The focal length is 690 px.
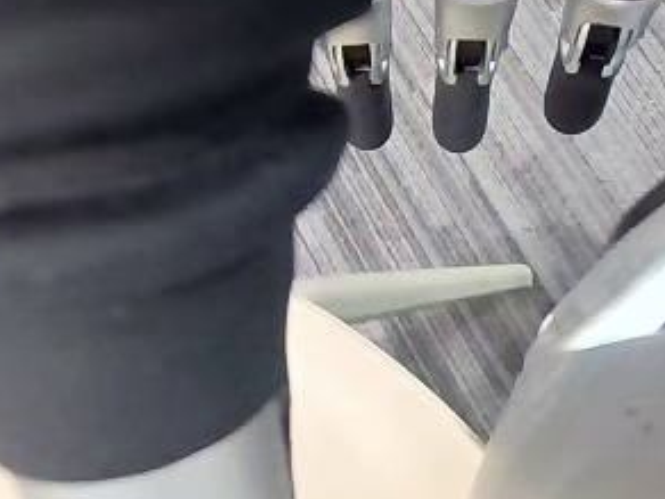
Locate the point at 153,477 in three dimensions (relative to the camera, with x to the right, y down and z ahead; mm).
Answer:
(-16, 21, 66)

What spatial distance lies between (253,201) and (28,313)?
0.062 feet

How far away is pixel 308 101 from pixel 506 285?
528 millimetres

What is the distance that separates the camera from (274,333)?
69 mm

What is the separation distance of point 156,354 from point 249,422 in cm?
1.3

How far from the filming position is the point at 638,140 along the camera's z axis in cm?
53.5

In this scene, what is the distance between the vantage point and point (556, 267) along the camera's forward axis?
0.577m

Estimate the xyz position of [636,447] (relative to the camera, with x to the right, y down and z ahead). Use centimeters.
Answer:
(6.2, 4.1, 13.5)

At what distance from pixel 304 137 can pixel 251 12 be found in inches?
0.50

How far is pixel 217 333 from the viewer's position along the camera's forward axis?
63 mm

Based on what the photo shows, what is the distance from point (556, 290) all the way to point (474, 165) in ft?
0.448

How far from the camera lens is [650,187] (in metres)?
0.531

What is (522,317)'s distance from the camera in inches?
23.46

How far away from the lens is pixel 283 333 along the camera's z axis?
2.82 inches

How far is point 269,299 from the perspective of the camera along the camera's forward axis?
0.067 meters

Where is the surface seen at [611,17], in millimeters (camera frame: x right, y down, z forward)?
(53, -44, 123)

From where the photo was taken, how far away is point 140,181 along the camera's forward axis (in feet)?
0.178
